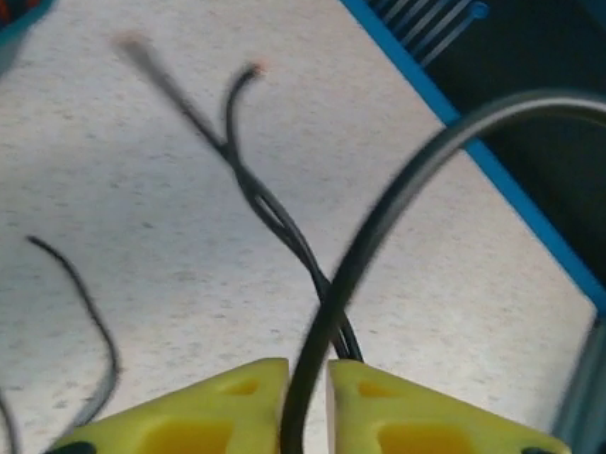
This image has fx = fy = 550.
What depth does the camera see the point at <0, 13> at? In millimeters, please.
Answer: ~316mm
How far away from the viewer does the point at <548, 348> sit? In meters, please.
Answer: ~0.501m
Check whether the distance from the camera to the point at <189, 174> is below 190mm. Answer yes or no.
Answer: no
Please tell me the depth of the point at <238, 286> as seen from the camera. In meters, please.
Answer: ~0.343m
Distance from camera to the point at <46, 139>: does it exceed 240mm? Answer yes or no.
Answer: yes
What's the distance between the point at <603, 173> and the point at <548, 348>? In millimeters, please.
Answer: ~222mm
